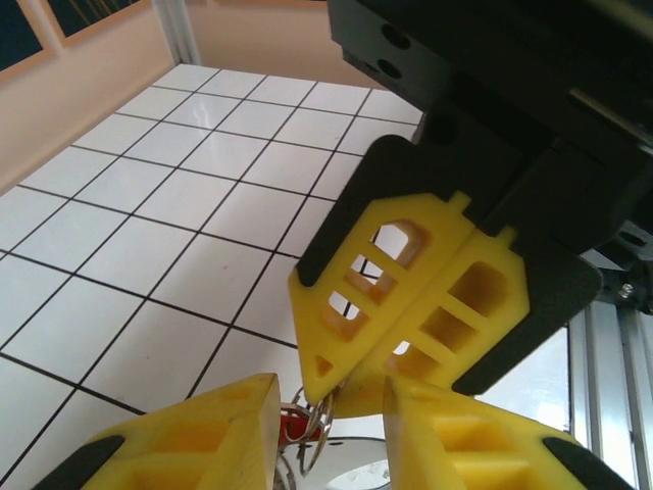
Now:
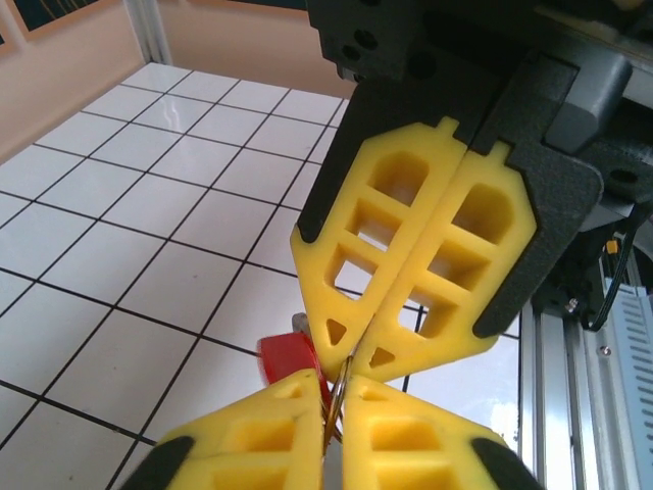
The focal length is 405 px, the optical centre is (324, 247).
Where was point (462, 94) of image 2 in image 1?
moved
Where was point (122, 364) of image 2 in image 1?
[155, 354]
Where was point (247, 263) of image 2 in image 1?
[277, 253]
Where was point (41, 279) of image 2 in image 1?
[78, 272]
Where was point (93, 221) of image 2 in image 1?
[126, 216]
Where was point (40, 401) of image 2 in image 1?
[77, 389]
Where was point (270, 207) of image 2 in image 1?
[300, 198]
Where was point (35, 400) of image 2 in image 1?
[72, 388]
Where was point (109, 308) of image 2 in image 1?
[142, 300]
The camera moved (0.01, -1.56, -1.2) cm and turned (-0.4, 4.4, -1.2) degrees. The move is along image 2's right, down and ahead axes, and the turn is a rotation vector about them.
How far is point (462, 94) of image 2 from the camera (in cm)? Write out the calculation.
In image 1: it moved, so can't triangulate
Estimated depth ≈ 8.2 cm
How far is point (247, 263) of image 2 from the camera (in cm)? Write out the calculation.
In image 1: (277, 253)
Lens distortion: small
Corrected for the turn = (277, 253) rotated by (0.4, -4.4, 1.2) degrees = (245, 249)
Disparity in y = 249 - 263 = -14 px
Pixels from centre = 249 - 247 = 2 px
Depth = (focal length · move down - pixels from centre · move ahead) / disparity = (405 · (-1.56) - 2 · (-1.2)) / (-14) = (-631.8 - (-2.4)) / (-14) = -629.4 / (-14) = 45.0 cm
